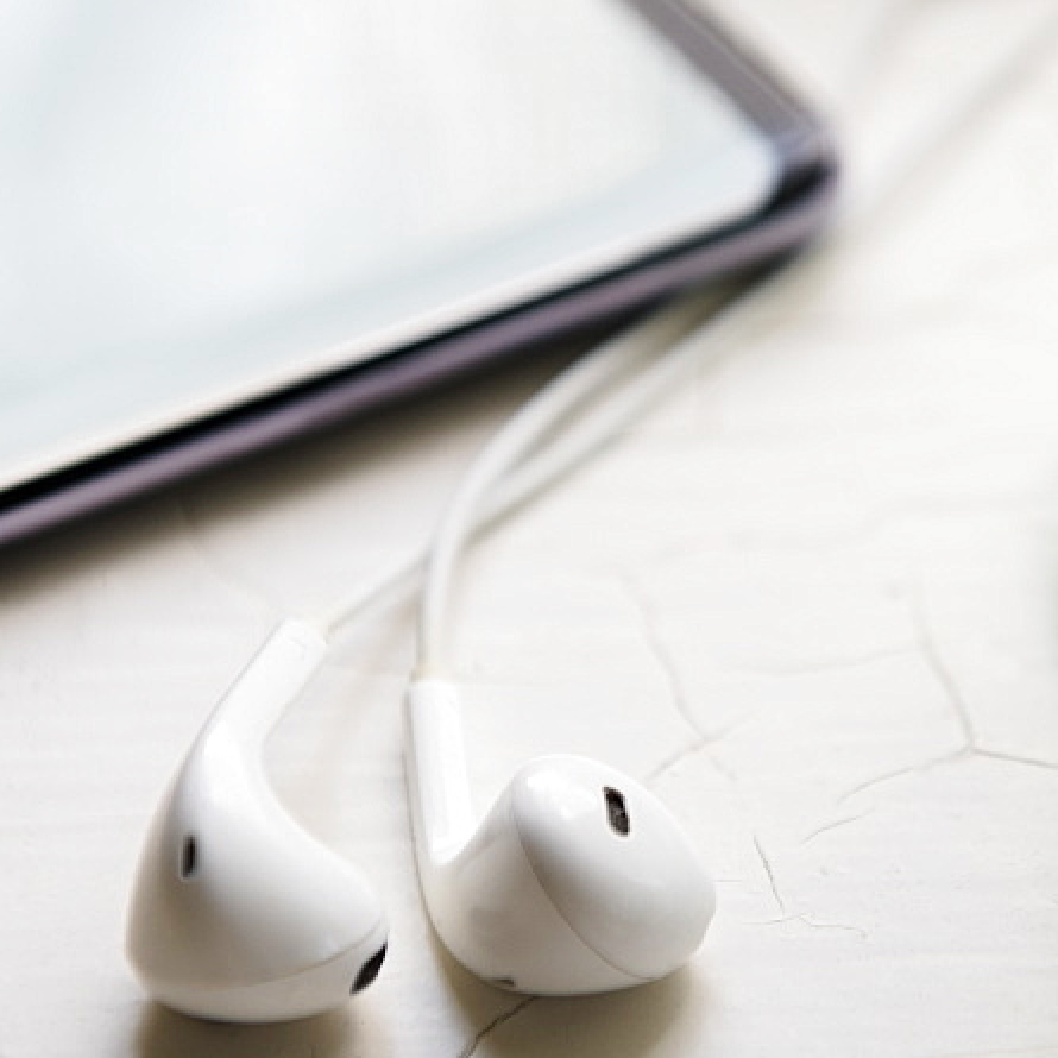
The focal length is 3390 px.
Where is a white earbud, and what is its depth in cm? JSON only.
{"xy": [250, 873], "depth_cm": 26.4}
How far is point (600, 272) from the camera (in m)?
0.328
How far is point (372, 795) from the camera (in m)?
0.294
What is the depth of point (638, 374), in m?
0.334
